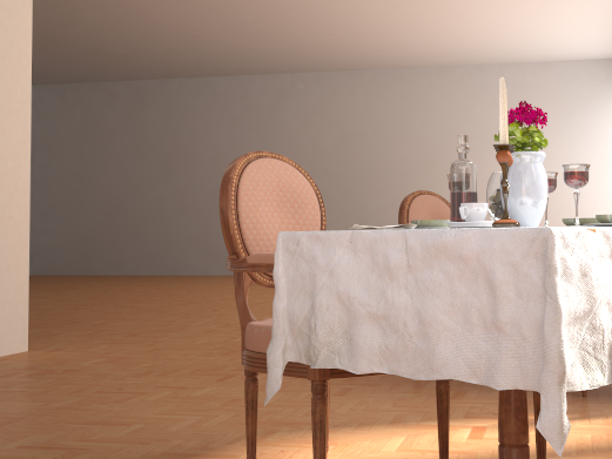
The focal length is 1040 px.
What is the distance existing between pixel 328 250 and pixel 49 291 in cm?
1249

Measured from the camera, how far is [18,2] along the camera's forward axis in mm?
6283

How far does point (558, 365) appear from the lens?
1.90m

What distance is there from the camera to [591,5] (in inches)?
579

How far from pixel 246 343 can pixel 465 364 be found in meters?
0.94

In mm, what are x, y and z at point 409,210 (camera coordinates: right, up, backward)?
(555, 102, -5589)

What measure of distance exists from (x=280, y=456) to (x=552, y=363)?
150 centimetres

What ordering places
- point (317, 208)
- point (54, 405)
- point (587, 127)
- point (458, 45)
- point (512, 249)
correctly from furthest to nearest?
point (587, 127), point (458, 45), point (54, 405), point (317, 208), point (512, 249)

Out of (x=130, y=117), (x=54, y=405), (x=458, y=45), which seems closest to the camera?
(x=54, y=405)

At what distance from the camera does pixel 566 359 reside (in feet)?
6.25

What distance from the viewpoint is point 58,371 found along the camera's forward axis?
17.7ft

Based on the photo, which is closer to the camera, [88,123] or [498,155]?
[498,155]

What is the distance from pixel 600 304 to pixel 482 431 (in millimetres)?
1696

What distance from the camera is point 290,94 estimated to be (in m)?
20.5

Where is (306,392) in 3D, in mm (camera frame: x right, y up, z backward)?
(0, -706, -4575)

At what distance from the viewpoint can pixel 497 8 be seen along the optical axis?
14.9 meters

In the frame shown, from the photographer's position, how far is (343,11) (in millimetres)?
14985

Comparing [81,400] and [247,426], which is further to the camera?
[81,400]

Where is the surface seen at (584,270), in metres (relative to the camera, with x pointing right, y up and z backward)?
(0.53, -0.08, -1.98)

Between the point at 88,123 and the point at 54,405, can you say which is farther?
the point at 88,123

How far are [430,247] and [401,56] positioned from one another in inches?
670

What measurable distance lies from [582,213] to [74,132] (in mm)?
10353

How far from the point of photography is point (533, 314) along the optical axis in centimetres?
195
